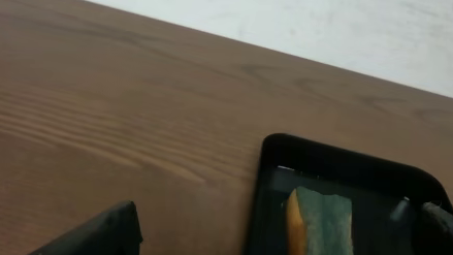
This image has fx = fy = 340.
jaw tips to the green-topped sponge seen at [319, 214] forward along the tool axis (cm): 13.7
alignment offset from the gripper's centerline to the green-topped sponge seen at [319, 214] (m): 0.037 right, 0.132 down
